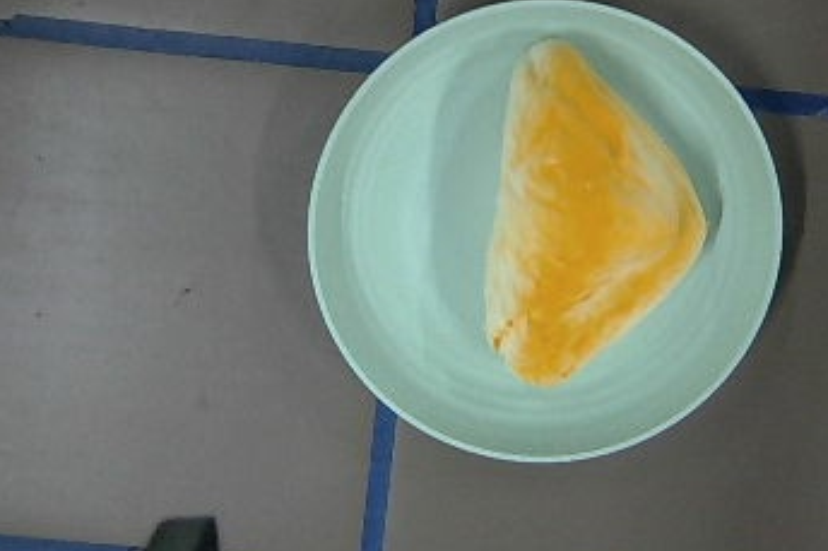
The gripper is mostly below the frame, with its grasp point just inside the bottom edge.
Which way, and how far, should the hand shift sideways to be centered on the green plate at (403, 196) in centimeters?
3.7 centimeters left
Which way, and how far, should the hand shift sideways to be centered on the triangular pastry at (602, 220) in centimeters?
4.4 centimeters right
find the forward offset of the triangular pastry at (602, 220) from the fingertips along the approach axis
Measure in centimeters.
roughly 28.2 centimeters
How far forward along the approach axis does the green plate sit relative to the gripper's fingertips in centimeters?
roughly 32.3 centimeters
